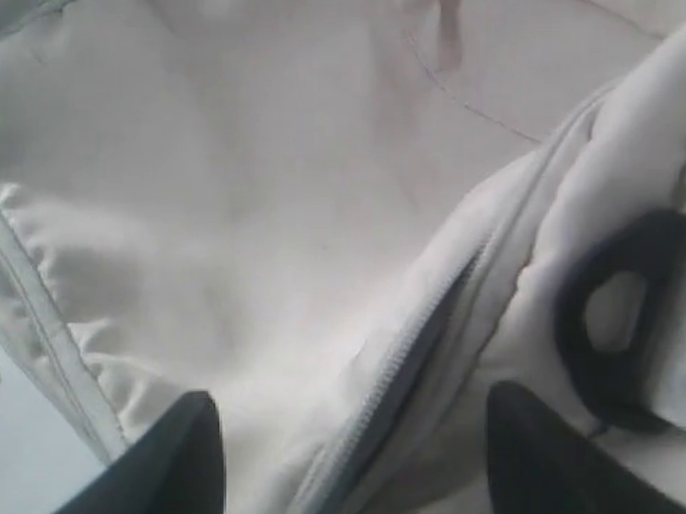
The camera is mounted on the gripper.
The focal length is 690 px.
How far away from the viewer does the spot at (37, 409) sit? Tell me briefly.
440 mm or so.
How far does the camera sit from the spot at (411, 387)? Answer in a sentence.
Its depth is about 168 mm.
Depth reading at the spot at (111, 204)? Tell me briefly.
Close to 313 mm.
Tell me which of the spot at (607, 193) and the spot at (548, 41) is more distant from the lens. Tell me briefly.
Farther: the spot at (548, 41)
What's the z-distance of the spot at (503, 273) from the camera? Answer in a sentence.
That's 159 mm.
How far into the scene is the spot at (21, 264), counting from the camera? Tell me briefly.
Depth: 287 mm.
